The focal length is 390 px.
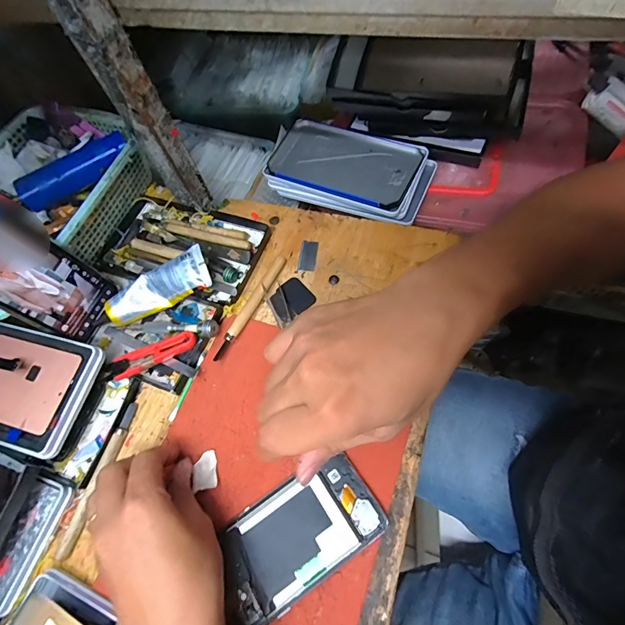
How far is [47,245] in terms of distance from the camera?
361 millimetres

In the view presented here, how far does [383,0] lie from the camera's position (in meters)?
0.241

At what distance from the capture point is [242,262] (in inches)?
16.52

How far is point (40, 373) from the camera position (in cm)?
34.8

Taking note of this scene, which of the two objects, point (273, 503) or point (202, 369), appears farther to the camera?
point (202, 369)

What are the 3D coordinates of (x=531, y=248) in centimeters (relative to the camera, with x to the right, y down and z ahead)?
(14.1, -4.1, 24.8)

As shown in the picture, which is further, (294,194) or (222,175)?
(222,175)

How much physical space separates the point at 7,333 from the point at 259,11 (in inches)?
14.09

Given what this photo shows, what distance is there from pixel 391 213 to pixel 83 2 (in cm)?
31.9

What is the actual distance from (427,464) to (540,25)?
0.359m

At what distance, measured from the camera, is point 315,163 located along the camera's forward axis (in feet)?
1.547

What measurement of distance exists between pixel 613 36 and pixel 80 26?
1.159ft

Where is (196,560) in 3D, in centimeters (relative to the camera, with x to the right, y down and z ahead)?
(-7.5, 16.1, 25.1)

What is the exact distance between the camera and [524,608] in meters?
0.385

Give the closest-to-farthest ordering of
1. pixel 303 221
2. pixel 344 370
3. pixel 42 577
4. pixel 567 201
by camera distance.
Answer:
pixel 344 370, pixel 567 201, pixel 42 577, pixel 303 221

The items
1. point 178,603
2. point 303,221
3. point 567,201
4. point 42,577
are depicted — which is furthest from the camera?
point 303,221

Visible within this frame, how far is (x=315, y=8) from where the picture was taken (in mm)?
255

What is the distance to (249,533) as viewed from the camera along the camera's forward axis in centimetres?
30.2

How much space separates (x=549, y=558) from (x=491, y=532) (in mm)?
136

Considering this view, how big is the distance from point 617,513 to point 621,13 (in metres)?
0.343

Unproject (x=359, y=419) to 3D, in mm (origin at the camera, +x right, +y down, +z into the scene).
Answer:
(24, 55, 199)

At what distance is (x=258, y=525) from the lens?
30.3 centimetres

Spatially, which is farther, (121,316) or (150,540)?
(121,316)
